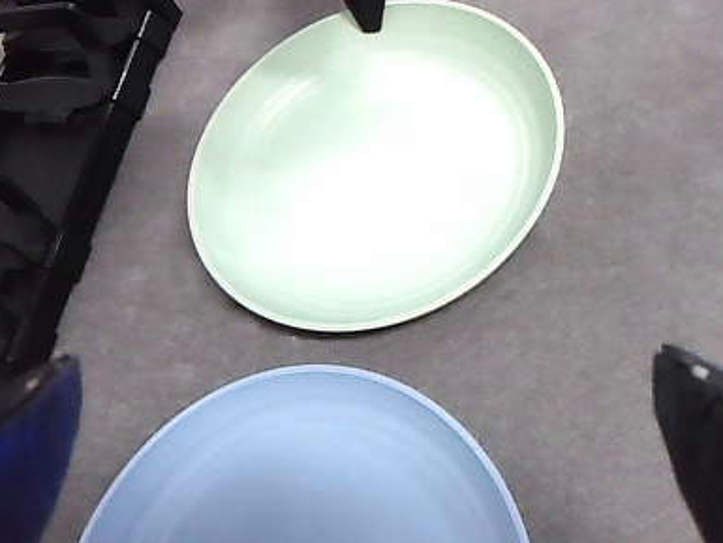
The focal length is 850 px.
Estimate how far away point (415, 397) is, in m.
0.352
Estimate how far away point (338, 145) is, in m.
0.468
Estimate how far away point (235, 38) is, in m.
0.546
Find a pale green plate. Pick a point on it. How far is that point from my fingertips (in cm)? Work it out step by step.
Where the fingertips would meet: pixel (368, 378), depth ≈ 13.3 cm
Pale green plate: pixel (374, 171), depth ≈ 45.1 cm
Forward = object depth - fingertip depth = 45.1 - 13.3 = 31.8 cm
Right of the fingertips ≈ 0.3 cm
Down from the fingertips ≈ -4.5 cm
Distance = sqrt(forward^2 + right^2 + down^2) = sqrt(31.8^2 + 0.3^2 + (-4.5)^2) = 32.1 cm
